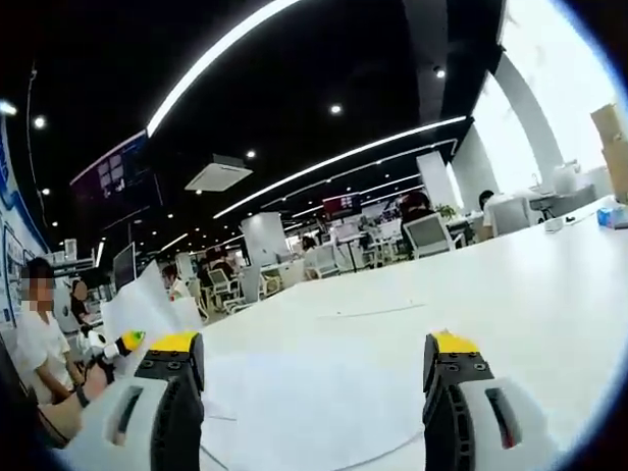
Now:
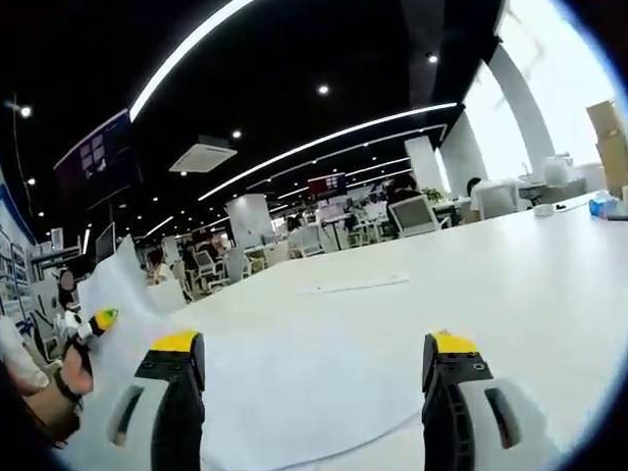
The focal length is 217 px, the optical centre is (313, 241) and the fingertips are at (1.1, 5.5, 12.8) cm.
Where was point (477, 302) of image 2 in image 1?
[488, 322]
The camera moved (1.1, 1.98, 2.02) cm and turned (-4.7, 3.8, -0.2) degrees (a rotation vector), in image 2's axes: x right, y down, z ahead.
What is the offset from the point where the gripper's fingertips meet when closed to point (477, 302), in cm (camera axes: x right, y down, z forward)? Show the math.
In image 1: (488, 322)
Lens distortion: too large to triangulate
Depth by eye: about 24.2 cm
Right of the camera: about 24.3 cm
Down from the camera: about 9.0 cm
From the fingertips = (right, down, depth) - fingertips = (24.3, 9.0, 24.2) - (1.1, 5.5, 12.8) = (23.2, 3.5, 11.4) cm
Would the fingertips close on that exact spot? no
